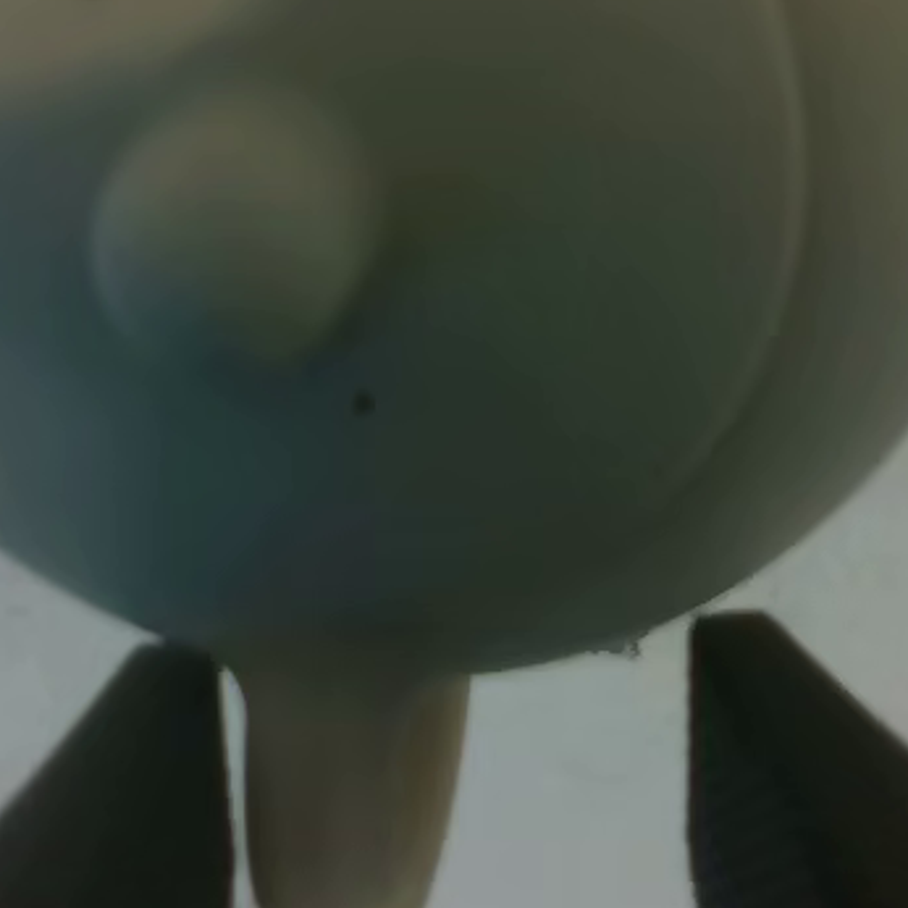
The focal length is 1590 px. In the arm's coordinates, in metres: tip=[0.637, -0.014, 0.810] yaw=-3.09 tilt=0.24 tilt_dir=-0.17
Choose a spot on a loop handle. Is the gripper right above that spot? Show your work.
Loop handle: pixel (350, 791)
Where the gripper would land: (414, 694)
Error right in the image ≈ -0.002 m
Error up in the image ≈ 0.000 m
Image right, in the arm's axes = (cos(yaw), sin(yaw)) = (cos(-3.09), sin(-3.09)) = (-0.999, -0.052)
Image up, in the arm's axes = (-sin(yaw), cos(yaw)) = (0.052, -0.999)
Move = error right * image right + error up * image up = -0.002 * (-0.999, -0.052) + 0.000 * (0.052, -0.999) = (0.002, 0.000) m
Target = tip + move = (0.637, -0.014) + (0.002, 0.000) = (0.639, -0.014) m
Distance to move = sqrt(0.002^2 + 0.000^2) = 0.002 m
Lined up (within 0.02 m)? 0.002 < 0.02, so yes
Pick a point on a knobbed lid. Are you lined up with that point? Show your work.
Knobbed lid: pixel (232, 232)
Where the gripper would land: (414, 694)
Error right in the image ≈ -0.007 m
Error up in the image ≈ 0.043 m
Image right, in the arm's axes = (cos(yaw), sin(yaw)) = (cos(-3.09), sin(-3.09)) = (-0.999, -0.052)
Image up, in the arm's axes = (-sin(yaw), cos(yaw)) = (0.052, -0.999)
Move = error right * image right + error up * image up = -0.007 * (-0.999, -0.052) + 0.043 * (0.052, -0.999) = (0.009, -0.043) m
Target = tip + move = (0.637, -0.014) + (0.009, -0.043) = (0.646, -0.057) m
Distance to move = sqrt(0.009^2 + (-0.043)^2) = 0.044 m
Lined up (within 0.02 m)? 0.044 >= 0.02, so no
